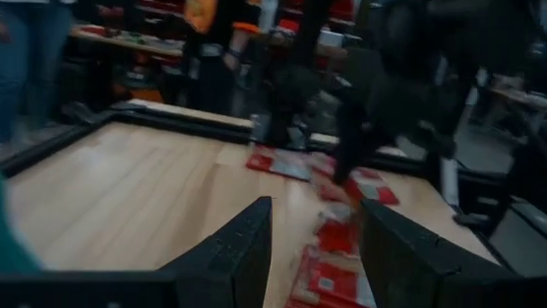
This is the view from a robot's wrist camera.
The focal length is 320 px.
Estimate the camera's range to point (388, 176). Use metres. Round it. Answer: About 0.68 m
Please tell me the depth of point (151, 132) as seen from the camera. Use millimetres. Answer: About 679 mm
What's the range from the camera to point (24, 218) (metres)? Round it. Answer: About 0.38 m
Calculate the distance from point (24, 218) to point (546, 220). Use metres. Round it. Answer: About 3.36 m
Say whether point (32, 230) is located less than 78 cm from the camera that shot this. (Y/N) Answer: Y
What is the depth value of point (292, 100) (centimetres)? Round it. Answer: About 67 cm
